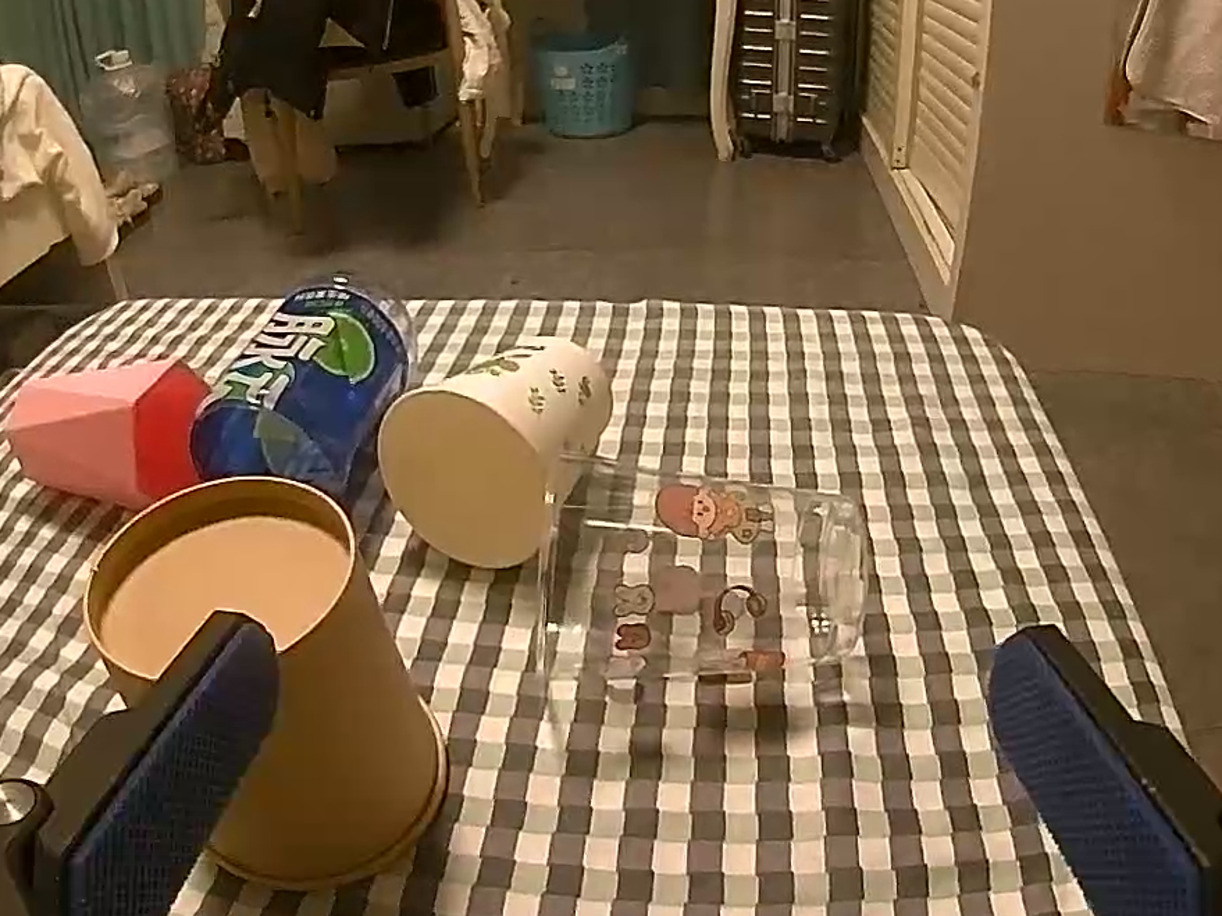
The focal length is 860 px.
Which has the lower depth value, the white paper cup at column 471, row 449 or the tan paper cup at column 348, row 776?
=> the tan paper cup
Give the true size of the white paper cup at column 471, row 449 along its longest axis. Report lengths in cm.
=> ~8.8 centimeters
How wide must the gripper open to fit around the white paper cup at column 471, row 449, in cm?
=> ~6.1 centimeters
